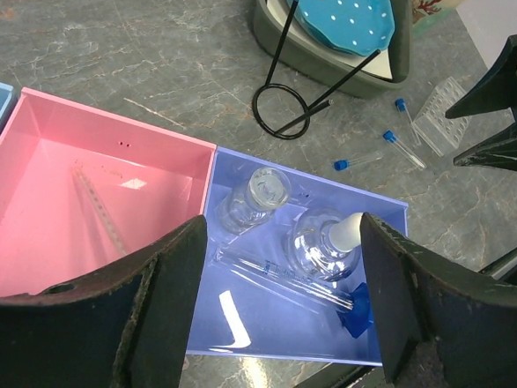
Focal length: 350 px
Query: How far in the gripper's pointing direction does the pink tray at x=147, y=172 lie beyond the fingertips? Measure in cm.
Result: Looks like 14.3 centimetres.
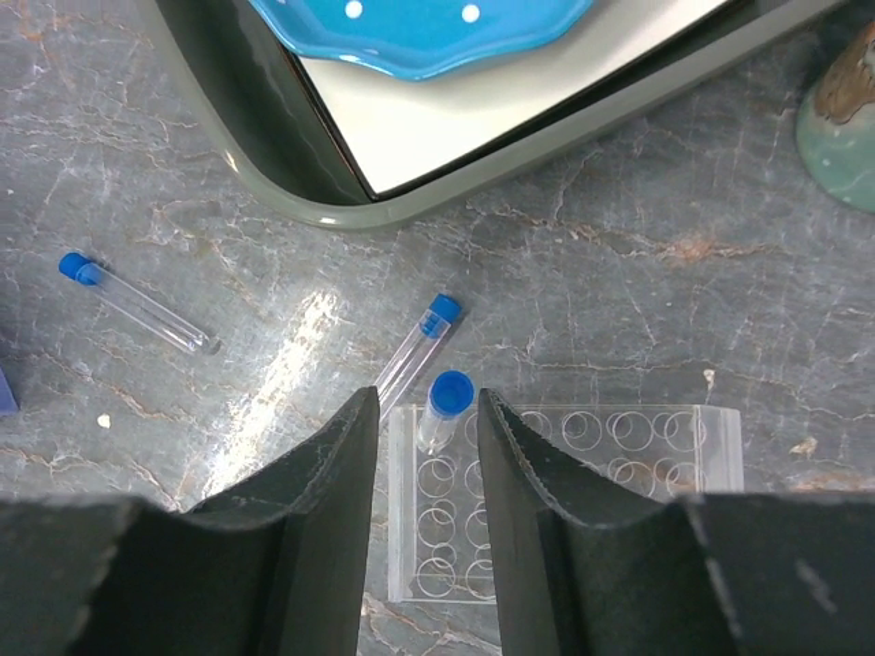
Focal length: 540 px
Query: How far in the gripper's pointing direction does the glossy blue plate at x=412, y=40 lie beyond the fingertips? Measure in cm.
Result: Looks like 14.4 centimetres.
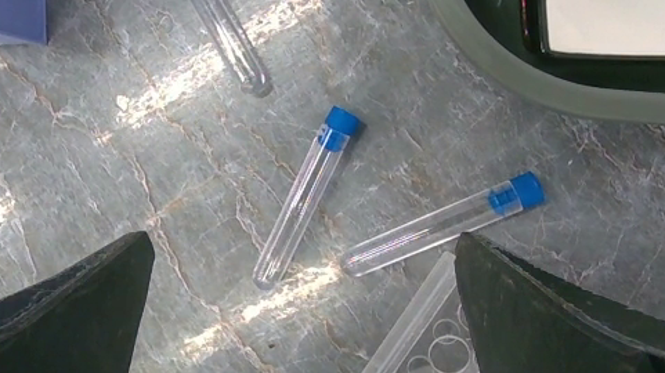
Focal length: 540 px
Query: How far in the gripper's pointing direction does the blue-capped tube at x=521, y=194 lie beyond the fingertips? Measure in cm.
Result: Looks like 4.7 centimetres.
